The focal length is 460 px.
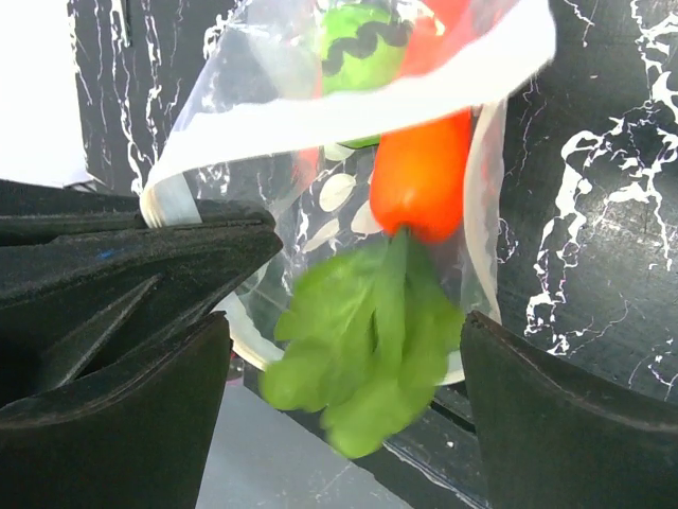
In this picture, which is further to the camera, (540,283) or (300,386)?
(540,283)

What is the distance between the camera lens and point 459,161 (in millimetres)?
203

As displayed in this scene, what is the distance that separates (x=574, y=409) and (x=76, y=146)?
0.69 meters

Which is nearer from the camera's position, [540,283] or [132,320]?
[132,320]

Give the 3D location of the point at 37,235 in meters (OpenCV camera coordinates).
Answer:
(-0.072, -0.004, 0.111)

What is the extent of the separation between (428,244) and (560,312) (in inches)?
5.61

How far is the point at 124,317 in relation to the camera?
0.12 metres

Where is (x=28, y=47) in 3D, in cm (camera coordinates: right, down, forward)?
(-36.2, -24.1, 54.1)

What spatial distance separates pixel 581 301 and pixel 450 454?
7.27 inches

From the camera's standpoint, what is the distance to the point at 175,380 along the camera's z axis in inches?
3.98

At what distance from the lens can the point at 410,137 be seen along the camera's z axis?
0.21 metres

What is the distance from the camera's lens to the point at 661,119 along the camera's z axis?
231 mm

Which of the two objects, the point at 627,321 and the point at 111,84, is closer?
the point at 627,321

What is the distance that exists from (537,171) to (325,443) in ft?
1.17

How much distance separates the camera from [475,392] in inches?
5.03

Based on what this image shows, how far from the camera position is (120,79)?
0.51 metres

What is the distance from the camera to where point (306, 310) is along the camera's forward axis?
205 mm

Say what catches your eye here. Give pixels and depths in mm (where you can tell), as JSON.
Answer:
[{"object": "carrot", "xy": [420, 170], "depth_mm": 200}, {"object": "bag", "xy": [250, 64]}]
